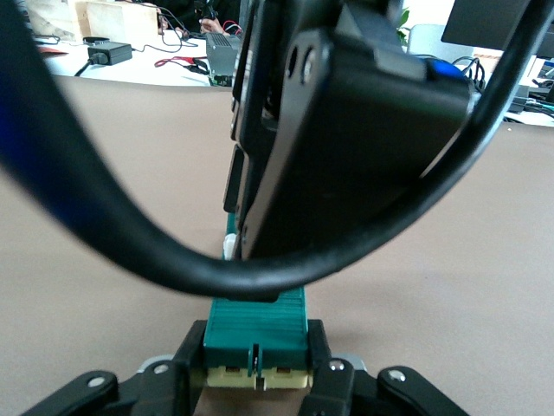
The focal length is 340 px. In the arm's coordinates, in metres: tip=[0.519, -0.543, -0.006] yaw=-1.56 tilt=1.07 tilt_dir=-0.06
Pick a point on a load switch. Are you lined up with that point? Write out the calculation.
Load switch: at (260, 325)
Spot straight below the gripper: (258, 338)
Offset right in the picture ≈ 0.000 m
Offset up in the picture ≈ -0.013 m (measured in the arm's xy plane; from this camera angle, the point appears above the landing spot)
Picture right, in the arm's axes = (cos(yaw), sin(yaw)) = (cos(-1.56), sin(-1.56)) = (0.011, -1.000)
Picture up, in the arm's axes = (-sin(yaw), cos(yaw)) = (1.000, 0.011)
Move = offset right × picture right + offset up × picture up = 0.000 × (0.011, -1.000) + (-0.013) × (1.000, 0.011) = (-0.013, 0.000) m
Goal = tip + move = (0.519, -0.543) + (-0.013, 0.000) = (0.506, -0.543) m
Distance to move = √((-0.013)² + 0.000²) = 0.013 m
Lined up (within 0.02 m)? 0.013 < 0.02, so yes
